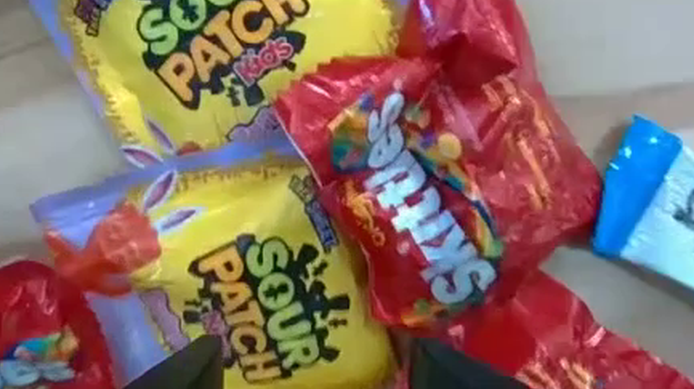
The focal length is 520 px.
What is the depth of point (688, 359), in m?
0.143
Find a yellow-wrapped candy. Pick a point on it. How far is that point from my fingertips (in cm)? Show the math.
Where the fingertips would meet: at (323, 362), depth ≈ 11.0 cm
Yellow-wrapped candy: at (210, 253), depth ≈ 12.8 cm
Ahead = object depth - fingertip depth = 12.8 - 11.0 = 1.8 cm
Right of the fingertips ≈ -2.6 cm
Down from the fingertips ≈ -2.4 cm
Straight-line distance = sqrt(ahead^2 + right^2 + down^2) = sqrt(1.8^2 + (-2.6)^2 + (-2.4)^2) = 4.0 cm
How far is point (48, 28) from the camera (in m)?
0.133
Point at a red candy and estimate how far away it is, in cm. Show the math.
Position in the image: (455, 173)
Edges: (395, 58), (510, 294)
Size in the image = sqrt((510 - 395)^2 + (294 - 58)^2) = 263 px
Real size ≈ 6.3 cm
Distance from the camera = focal length * real size / size in the image = 520 * 6.3 / 263 = 12.5 cm
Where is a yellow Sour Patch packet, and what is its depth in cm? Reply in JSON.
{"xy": [193, 45], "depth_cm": 12.6}
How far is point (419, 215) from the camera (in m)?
0.119
